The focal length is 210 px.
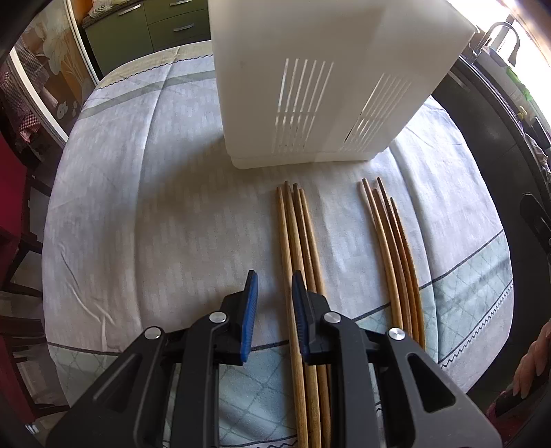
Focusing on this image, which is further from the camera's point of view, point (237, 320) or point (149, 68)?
point (149, 68)

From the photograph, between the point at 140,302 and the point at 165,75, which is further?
the point at 165,75

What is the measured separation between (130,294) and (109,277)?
2.5 cm

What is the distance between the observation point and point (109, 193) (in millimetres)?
143

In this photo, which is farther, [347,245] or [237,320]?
[347,245]

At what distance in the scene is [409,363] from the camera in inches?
1.96

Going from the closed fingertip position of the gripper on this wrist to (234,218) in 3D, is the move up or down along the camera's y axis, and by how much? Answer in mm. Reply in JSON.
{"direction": "up", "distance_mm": 40}

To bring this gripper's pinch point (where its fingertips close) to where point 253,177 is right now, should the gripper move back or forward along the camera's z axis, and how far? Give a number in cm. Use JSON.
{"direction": "forward", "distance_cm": 2.8}

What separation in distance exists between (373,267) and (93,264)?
0.222 metres

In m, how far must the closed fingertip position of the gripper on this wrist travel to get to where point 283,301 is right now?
0.016

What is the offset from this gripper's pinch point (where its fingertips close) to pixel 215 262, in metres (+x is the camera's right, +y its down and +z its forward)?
(-0.039, -0.011, 0.006)

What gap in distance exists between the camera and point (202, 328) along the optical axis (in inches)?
2.76

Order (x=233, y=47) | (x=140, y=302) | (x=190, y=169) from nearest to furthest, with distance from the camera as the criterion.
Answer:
(x=233, y=47) → (x=140, y=302) → (x=190, y=169)

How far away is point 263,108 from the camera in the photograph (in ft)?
0.332

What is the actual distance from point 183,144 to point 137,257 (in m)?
0.103

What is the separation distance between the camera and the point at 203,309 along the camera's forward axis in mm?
126

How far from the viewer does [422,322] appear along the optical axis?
130 millimetres

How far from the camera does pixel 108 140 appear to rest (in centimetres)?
16.1

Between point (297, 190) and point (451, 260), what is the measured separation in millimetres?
172

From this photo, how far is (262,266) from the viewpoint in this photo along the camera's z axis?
0.139m

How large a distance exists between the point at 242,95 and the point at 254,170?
74mm

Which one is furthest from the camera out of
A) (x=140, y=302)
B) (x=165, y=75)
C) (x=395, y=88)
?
(x=165, y=75)

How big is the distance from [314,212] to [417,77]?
0.393 feet

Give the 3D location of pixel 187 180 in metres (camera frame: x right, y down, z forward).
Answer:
(-0.067, -0.035, 0.153)

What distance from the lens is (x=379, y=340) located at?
0.213 ft

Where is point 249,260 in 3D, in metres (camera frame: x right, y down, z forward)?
(-0.016, 0.023, 0.139)

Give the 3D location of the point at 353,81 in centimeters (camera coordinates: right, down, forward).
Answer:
(4.2, -7.5, 8.6)
